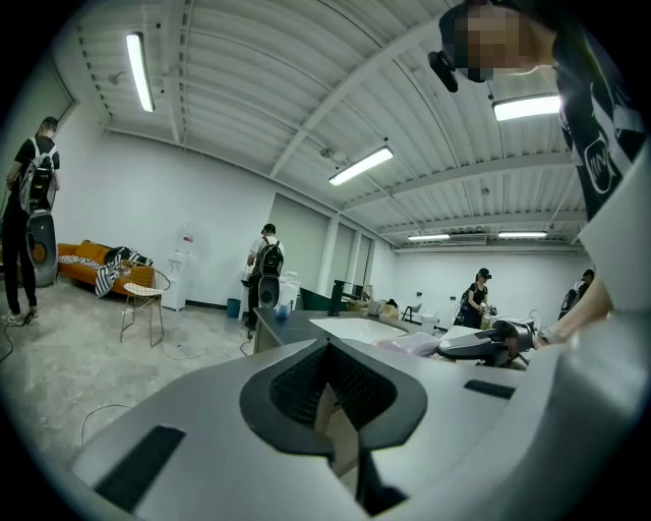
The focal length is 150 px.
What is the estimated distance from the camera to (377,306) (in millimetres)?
921

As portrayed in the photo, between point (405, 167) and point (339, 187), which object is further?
point (339, 187)

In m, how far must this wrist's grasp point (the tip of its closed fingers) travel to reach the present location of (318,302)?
2.89

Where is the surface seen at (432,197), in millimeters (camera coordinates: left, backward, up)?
(-2220, -2613, 1338)

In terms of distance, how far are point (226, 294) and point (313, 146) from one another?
2.97 m

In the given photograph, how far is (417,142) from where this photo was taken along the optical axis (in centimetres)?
159.1

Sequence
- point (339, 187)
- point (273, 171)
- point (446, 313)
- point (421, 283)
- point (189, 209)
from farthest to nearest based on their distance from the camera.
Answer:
point (421, 283) → point (446, 313) → point (339, 187) → point (273, 171) → point (189, 209)

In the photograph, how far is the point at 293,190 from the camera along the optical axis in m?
3.26

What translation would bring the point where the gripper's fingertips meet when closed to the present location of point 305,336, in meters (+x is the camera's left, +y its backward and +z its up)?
(0.062, -0.312, -0.161)

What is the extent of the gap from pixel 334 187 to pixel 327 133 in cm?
137.6

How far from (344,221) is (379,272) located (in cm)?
202.7

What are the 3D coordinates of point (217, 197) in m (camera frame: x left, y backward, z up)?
(1.952, -2.346, 1.195)

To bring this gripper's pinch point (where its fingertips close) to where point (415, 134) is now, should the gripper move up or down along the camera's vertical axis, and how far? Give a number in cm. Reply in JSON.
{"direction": "up", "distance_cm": 173.9}

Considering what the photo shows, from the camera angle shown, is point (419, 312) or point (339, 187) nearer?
point (339, 187)

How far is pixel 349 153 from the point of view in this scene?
210.7 centimetres

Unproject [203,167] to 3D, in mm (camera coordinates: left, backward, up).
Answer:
(2218, -2125, 1774)

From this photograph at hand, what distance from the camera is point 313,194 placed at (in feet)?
10.89

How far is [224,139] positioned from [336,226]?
3100 mm

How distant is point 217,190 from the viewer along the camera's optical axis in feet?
7.64

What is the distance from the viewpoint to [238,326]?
202.2 cm

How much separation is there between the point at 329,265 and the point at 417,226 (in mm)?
2531

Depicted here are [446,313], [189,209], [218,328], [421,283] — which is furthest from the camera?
[421,283]

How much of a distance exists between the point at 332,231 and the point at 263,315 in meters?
3.55

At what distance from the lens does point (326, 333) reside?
1.590 ft

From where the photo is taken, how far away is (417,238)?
392.5cm

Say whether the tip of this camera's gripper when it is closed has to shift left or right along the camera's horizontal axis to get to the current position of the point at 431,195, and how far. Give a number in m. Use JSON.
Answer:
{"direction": "right", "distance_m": 2.152}

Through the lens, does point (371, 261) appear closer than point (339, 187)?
No
